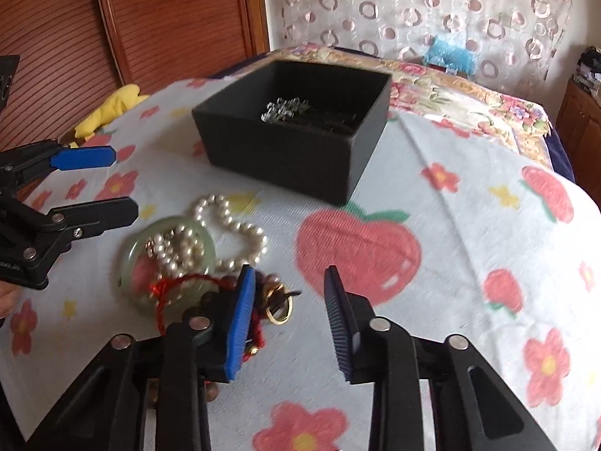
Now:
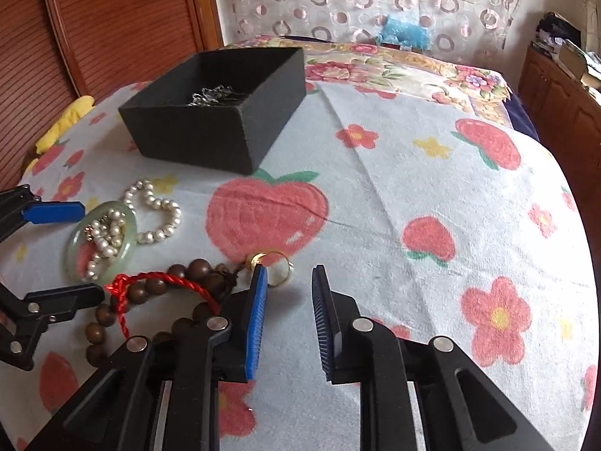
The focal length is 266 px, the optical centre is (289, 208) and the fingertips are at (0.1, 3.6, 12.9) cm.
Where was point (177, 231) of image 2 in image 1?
[262, 261]
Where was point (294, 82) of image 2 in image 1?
[382, 112]
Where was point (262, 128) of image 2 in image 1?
[359, 160]
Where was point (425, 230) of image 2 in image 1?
[501, 282]
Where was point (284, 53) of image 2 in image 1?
[372, 77]
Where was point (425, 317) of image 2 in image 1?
[497, 363]
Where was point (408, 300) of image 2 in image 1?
[485, 348]
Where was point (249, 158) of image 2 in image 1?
[346, 191]
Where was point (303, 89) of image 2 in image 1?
[386, 118]
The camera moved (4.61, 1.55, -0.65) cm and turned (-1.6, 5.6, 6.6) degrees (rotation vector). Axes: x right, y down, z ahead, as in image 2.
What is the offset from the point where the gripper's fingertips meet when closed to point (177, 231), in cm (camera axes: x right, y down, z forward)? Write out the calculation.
Match in image 1: (262, 261)
Lens distortion: too large to triangulate
Estimated depth ≈ 16.4 cm
Right of the camera ≈ -7.4 cm
Down from the camera ≈ 1.5 cm
Offset = (right, down, depth) − fingertips = (-7.4, 1.5, 16.4) − (0.1, 3.6, 12.9) = (-7.5, -2.1, 3.5) cm
Between the fingers? no
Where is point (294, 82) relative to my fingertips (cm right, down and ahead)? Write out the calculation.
Match in image 1: (382, 112)
Lens distortion: too large to triangulate
Estimated depth ≈ 21.7 cm
Right of the camera ≈ 0.4 cm
Down from the camera ≈ -11.1 cm
Offset = (right, down, depth) − fingertips = (0.4, -11.1, 21.7) − (0.1, 3.6, 12.9) = (0.3, -14.7, 8.8) cm
Between the fingers? no
